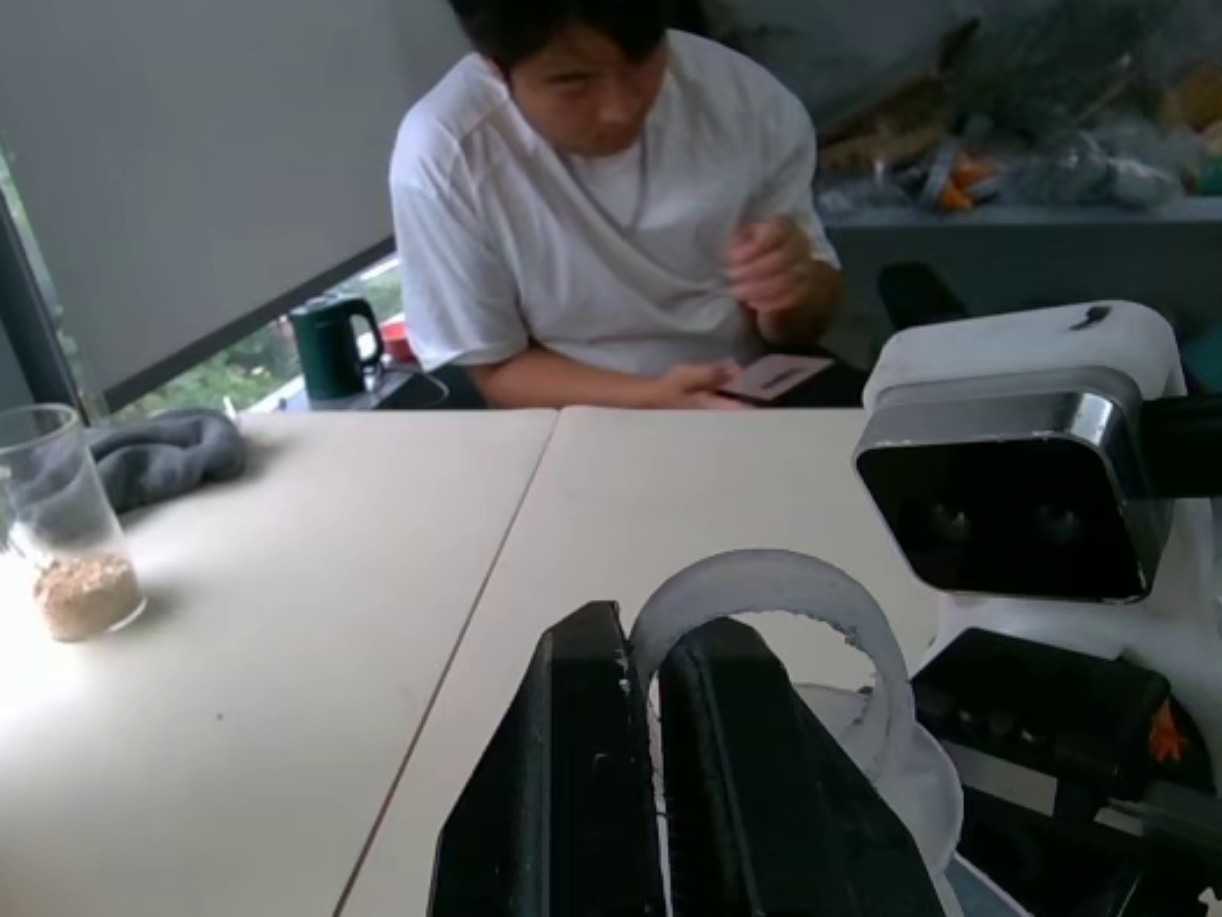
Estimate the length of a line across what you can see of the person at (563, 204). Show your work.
Real size ≈ 46.4 cm
Edge pixels: (392, 204), (815, 204)
Size in pixels = 815 - 392 = 423 px
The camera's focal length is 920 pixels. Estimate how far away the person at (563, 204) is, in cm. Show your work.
Depth = focal length × real size / size in pixels = 920 × 46.4 / 423 = 100.9 cm
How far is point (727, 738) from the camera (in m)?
0.071
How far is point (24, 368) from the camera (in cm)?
96.5
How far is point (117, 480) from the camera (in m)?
0.648
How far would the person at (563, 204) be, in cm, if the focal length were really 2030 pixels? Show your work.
Depth = focal length × real size / size in pixels = 2030 × 46.4 / 423 = 222.7 cm
